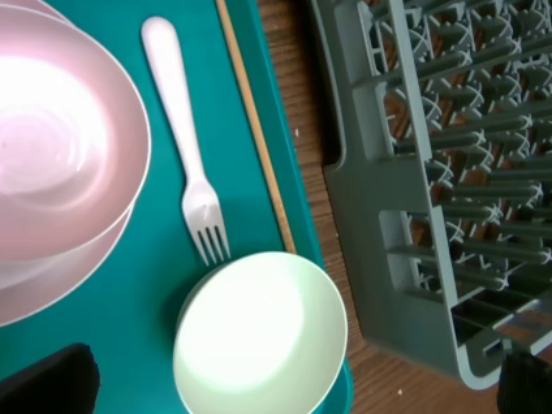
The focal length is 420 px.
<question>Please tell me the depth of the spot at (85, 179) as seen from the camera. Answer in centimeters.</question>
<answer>Around 25.6 cm</answer>
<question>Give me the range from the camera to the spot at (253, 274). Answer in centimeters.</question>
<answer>Around 29.0 cm</answer>
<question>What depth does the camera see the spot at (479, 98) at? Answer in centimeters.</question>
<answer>Around 35.0 cm</answer>
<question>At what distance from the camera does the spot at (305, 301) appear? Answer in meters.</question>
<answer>Around 0.301 m</answer>
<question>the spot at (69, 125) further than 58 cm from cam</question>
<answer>No</answer>
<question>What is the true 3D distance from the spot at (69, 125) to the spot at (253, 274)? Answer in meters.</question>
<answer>Around 0.145 m</answer>
